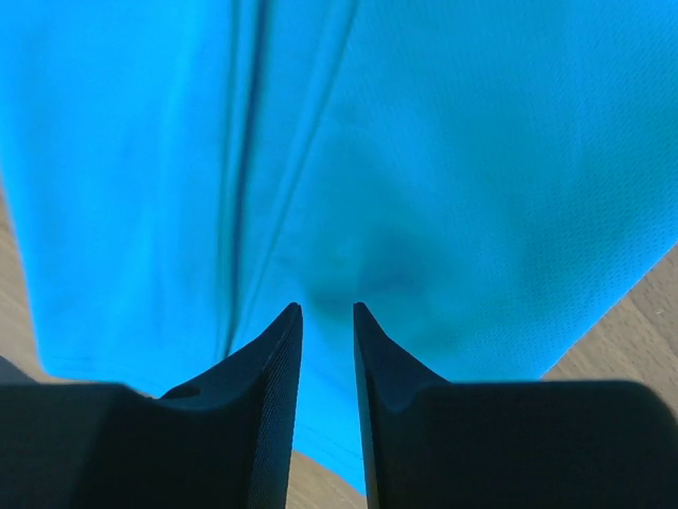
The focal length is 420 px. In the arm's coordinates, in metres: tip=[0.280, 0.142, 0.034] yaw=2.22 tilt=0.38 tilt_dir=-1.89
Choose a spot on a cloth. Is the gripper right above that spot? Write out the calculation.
Cloth: at (458, 164)
Going straight down, the gripper lands at: (336, 286)
Offset right in the image ≈ 0.038 m
Offset up in the image ≈ 0.052 m
Image right, in the arm's axes = (cos(yaw), sin(yaw)) = (cos(2.22), sin(2.22)) = (-0.605, 0.797)
Image up, in the arm's axes = (-sin(yaw), cos(yaw)) = (-0.797, -0.605)
Move = offset right * image right + offset up * image up = 0.038 * (-0.605, 0.797) + 0.052 * (-0.797, -0.605) = (-0.064, -0.001) m
Goal = tip + move = (0.280, 0.142) + (-0.064, -0.001) = (0.216, 0.141) m
Length of the move = sqrt((-0.064)^2 + (-0.001)^2) = 0.064 m
Lined up (within 0.02 m)? 0.064 >= 0.02, so no
